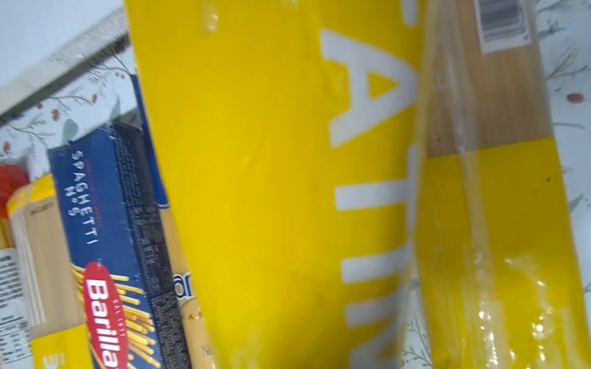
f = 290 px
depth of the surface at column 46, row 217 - 267 mm
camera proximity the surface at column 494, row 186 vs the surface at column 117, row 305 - The surface at column 494, row 186
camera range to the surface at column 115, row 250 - 222 mm
